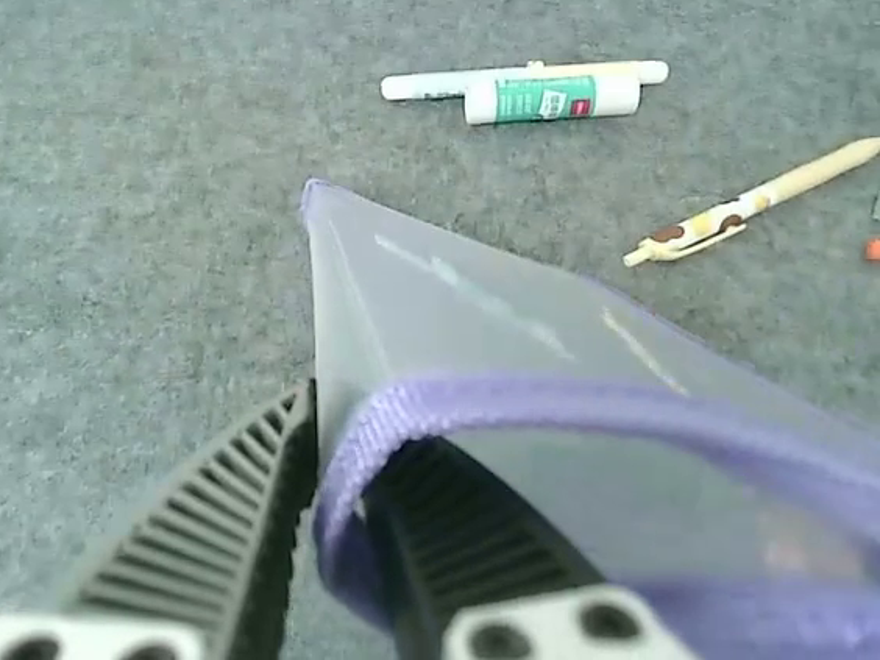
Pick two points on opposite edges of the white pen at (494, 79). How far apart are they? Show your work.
Real size: about 14.1 cm
Endpoints: (381, 87), (669, 67)
Apparent size = sqrt((669 - 381)^2 + (87 - 67)^2) = 289 px
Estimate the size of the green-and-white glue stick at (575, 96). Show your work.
Real size: about 8.1 cm
Endpoints: (466, 103), (640, 93)
Apparent size = sqrt((640 - 466)^2 + (103 - 93)^2) = 174 px
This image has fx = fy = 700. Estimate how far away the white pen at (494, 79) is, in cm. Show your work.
Depth = focal length * real size / apparent size = 700 * 14.1 / 289 = 34.2 cm
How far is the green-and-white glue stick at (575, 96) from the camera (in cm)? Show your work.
Depth = focal length * real size / apparent size = 700 * 8.1 / 174 = 32.6 cm
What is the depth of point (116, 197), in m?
0.327
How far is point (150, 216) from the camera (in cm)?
32.2
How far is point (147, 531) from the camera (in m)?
0.090
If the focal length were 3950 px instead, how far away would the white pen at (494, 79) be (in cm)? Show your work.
Depth = focal length * real size / apparent size = 3950 * 14.1 / 289 = 192.7 cm
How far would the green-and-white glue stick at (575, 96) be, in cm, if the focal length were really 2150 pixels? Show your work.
Depth = focal length * real size / apparent size = 2150 * 8.1 / 174 = 100.1 cm
